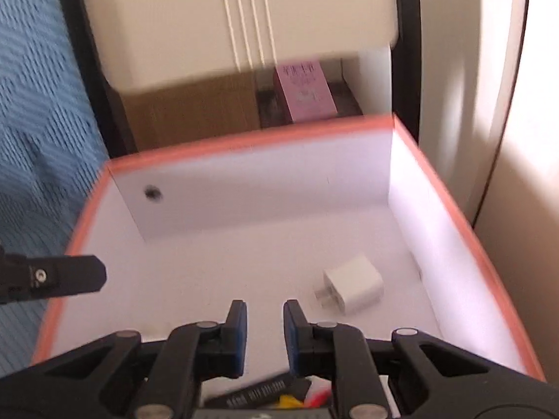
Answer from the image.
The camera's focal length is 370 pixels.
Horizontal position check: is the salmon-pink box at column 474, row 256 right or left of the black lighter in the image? Right
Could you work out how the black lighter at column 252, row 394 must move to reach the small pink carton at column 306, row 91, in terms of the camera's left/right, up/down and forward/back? Right by 15 cm, up by 58 cm, forward by 87 cm
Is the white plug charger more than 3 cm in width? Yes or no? Yes
